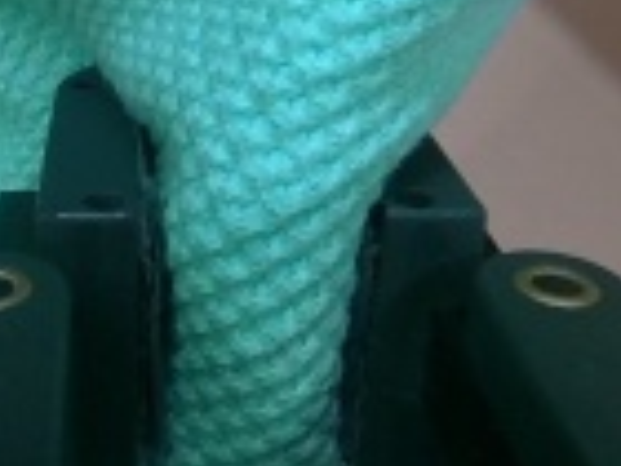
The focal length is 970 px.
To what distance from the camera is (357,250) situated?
0.086 m

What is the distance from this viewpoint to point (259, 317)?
0.084 m

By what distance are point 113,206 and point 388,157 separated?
0.078 feet

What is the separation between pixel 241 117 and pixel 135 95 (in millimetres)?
15

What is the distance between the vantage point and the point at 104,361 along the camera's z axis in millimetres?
83

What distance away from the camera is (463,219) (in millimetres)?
84

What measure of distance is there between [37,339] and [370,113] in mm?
33

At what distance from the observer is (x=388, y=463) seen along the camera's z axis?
0.300 feet

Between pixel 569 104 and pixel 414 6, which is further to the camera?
pixel 569 104

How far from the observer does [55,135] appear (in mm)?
88

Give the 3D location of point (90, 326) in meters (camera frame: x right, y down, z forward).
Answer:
(-0.019, 0.008, 0.082)

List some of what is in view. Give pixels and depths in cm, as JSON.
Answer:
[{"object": "bunched teal waffle cloth", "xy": [255, 24], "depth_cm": 8.0}]

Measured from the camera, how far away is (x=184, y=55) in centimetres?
8.5

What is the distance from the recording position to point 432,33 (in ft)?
0.261

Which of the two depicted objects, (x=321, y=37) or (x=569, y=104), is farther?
(x=569, y=104)

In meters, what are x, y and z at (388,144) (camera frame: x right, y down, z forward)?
(0.006, -0.008, 0.083)

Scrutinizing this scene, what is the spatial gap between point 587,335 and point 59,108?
5.2 centimetres
